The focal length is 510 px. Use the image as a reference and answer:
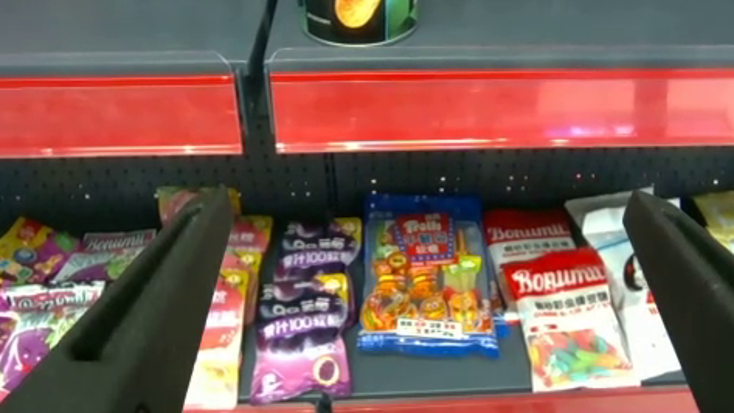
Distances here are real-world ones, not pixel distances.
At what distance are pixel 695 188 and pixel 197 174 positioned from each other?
74.9 cm

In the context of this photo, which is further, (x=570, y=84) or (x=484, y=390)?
(x=484, y=390)

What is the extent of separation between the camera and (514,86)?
281 mm

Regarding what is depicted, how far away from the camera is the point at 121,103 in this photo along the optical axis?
0.957ft

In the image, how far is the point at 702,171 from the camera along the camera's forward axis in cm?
72.8

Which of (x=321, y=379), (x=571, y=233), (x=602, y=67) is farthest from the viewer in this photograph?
(x=571, y=233)

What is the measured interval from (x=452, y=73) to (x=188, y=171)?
0.55 metres

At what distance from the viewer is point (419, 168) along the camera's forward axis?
2.367 feet

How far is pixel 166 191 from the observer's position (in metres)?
0.74

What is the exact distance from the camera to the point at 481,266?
640 millimetres

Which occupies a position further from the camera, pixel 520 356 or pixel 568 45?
pixel 520 356

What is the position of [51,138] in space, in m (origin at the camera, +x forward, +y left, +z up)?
(0.307, 0.187, 0.040)

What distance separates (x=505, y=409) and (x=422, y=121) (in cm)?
39.9

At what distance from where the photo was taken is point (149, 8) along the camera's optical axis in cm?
32.5

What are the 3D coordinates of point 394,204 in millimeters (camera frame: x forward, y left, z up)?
(711, -40, 2)

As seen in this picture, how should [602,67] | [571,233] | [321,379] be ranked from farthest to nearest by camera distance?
1. [571,233]
2. [321,379]
3. [602,67]

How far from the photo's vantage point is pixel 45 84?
0.29 metres

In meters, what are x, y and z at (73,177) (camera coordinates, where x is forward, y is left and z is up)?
(0.739, 0.419, 0.040)

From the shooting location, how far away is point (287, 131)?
291 mm

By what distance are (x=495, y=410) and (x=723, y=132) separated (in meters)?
0.38

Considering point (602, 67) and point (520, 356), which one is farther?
point (520, 356)

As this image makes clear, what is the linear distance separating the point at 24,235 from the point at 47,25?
517mm

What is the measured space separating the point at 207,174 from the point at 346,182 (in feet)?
0.66
